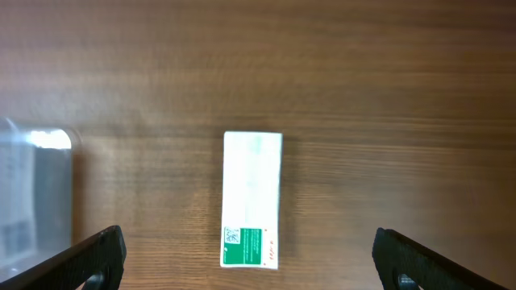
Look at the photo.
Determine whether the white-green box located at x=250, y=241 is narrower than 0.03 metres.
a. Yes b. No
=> b
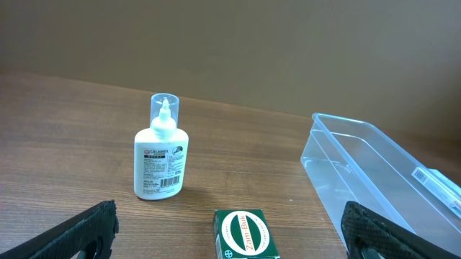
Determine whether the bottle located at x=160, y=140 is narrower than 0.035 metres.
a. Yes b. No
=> b
